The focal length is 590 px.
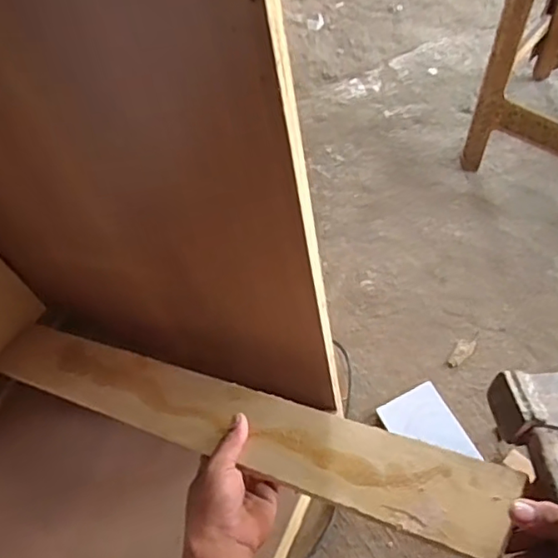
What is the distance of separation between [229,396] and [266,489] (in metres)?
0.11

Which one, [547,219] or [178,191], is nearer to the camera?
[178,191]

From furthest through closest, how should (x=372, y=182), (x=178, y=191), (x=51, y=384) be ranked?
1. (x=372, y=182)
2. (x=51, y=384)
3. (x=178, y=191)

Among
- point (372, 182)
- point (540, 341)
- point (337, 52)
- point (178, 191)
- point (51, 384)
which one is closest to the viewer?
point (178, 191)

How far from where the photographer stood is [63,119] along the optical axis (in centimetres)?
51.6

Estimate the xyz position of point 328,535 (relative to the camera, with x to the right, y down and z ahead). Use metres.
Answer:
(0.070, 0.359, 0.791)

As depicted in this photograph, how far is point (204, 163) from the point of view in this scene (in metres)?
0.48

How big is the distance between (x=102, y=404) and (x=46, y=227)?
20.7 cm

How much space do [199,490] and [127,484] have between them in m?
0.25

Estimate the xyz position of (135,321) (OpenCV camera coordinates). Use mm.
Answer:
(-189, 64, 857)

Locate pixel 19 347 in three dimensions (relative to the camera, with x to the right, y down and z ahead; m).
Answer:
(-0.339, 0.098, 0.865)

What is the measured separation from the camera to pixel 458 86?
1310 mm

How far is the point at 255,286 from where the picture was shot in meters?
0.62

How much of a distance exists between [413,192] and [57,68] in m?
0.78

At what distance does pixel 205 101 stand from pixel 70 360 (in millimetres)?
486

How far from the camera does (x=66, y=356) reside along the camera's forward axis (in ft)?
2.66

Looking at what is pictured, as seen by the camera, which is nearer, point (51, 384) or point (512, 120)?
point (51, 384)

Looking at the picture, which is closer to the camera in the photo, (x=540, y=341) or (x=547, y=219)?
(x=540, y=341)

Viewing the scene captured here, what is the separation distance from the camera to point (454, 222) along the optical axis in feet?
3.51

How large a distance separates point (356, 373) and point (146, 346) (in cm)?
32.1

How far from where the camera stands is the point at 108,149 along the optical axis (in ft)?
1.72

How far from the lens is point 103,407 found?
2.368 ft

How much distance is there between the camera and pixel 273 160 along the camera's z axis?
1.417 ft
